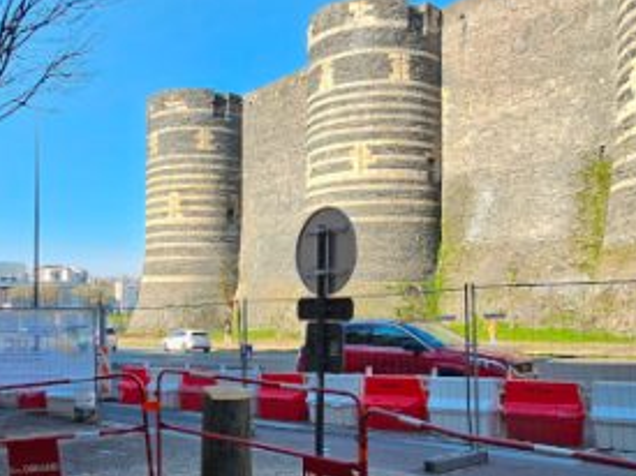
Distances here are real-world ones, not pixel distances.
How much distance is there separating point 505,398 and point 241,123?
4243 centimetres

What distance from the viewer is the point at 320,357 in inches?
288

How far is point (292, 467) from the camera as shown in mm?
9092

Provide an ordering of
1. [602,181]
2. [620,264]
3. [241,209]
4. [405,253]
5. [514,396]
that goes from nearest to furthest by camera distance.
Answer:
1. [514,396]
2. [620,264]
3. [602,181]
4. [405,253]
5. [241,209]

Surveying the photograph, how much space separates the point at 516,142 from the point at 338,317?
27212 mm

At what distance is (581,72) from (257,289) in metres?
21.6

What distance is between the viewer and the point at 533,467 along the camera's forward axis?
352 inches

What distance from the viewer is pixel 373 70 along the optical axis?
1451 inches

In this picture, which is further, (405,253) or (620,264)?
(405,253)

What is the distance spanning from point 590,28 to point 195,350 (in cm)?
2063

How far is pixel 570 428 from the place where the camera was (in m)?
10.3

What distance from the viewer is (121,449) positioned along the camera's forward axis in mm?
9937

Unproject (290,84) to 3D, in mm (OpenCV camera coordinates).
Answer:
(-1515, -8492, 47144)

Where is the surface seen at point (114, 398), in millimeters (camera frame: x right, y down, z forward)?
(-3843, 3034, 16299)

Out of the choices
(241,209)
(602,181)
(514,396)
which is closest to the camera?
(514,396)

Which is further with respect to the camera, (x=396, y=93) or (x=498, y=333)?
(x=396, y=93)

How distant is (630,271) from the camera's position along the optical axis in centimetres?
2304

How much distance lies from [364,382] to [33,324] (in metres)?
5.91

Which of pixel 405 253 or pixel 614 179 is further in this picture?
pixel 405 253

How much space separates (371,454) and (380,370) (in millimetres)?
5510

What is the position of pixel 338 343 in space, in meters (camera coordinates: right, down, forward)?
(0.18, 0.90, 7.42)

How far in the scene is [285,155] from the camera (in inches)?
1844

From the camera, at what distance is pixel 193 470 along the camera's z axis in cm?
855
